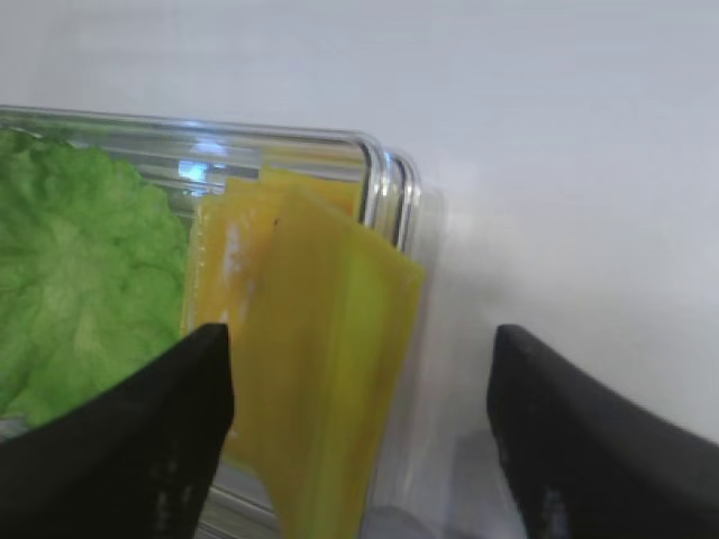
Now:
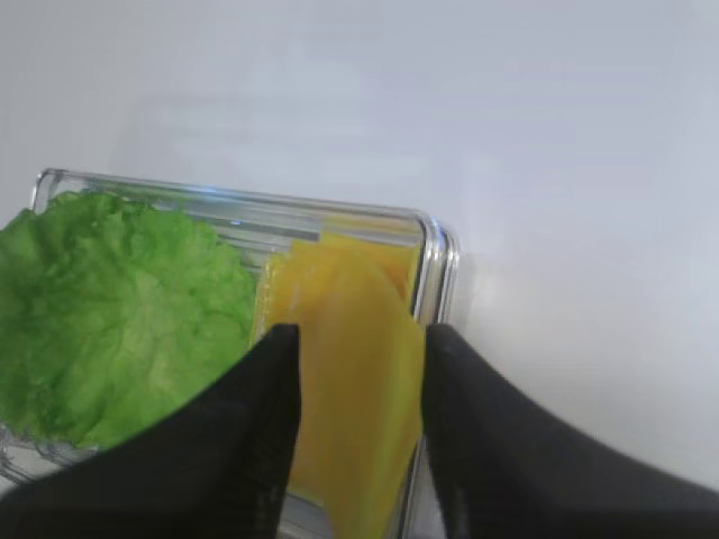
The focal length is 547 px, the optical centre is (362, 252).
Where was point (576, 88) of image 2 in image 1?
out of view
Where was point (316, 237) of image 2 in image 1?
[255, 174]
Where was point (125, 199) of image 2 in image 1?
[35, 135]
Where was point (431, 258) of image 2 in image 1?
[380, 192]
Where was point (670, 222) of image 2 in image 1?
[671, 144]
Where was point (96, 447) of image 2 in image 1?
[22, 416]
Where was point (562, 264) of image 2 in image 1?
[543, 198]
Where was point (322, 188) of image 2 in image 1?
[268, 117]
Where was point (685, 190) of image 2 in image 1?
[691, 104]
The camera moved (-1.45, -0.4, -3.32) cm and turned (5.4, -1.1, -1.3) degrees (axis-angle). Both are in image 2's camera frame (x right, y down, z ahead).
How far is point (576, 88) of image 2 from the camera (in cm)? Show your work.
Same point in image 1: out of view, so can't triangulate
Depth by eye ≈ 22.2 cm
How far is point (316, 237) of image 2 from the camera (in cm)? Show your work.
Same point in image 1: (255, 174)
Lens distortion: small
Corrected for the turn = (255, 174) rotated by (-5.4, 1.1, 1.3) degrees = (268, 224)
Disparity in x = 268 - 316 = -48 px
Pixels from centre = 268 - 362 = -94 px
Depth = (focal length · move right - pixels from centre · move ahead) / disparity = (547 · (-1.45) - (-94) · (-3.32)) / (-48) = (-793.15 - 312.08) / (-48) = -1105.23 / (-48) = 23.0 cm
